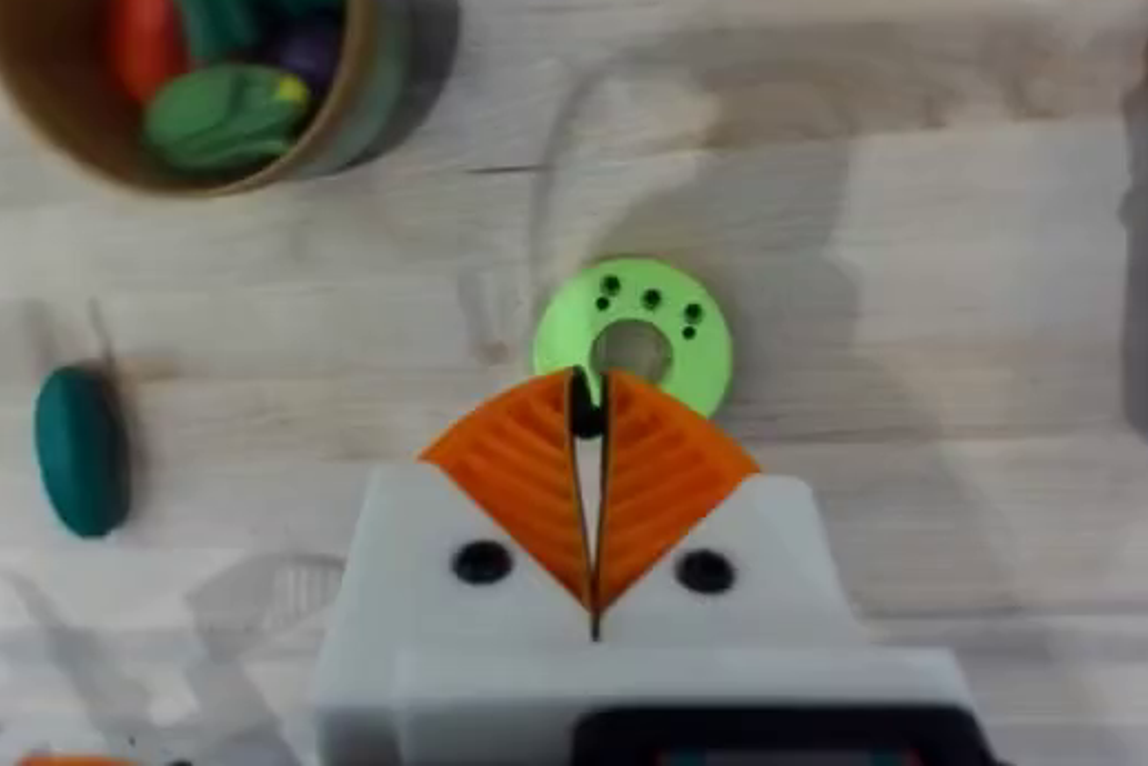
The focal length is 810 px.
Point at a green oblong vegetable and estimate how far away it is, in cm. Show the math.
Location: (83, 458)
Edge pixels: (75, 366), (87, 535)
Apparent size = √((87 - 75)² + (535 - 366)²) = 169 px
Real size ≈ 8.4 cm
Distance from the camera = focal length × real size / apparent size = 810 × 8.4 / 169 = 40.3 cm
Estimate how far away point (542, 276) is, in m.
0.376
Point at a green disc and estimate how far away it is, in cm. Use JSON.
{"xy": [631, 289], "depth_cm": 35.3}
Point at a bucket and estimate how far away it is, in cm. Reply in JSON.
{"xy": [43, 3], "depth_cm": 29.6}
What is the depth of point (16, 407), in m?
0.421
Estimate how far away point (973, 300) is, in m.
0.357
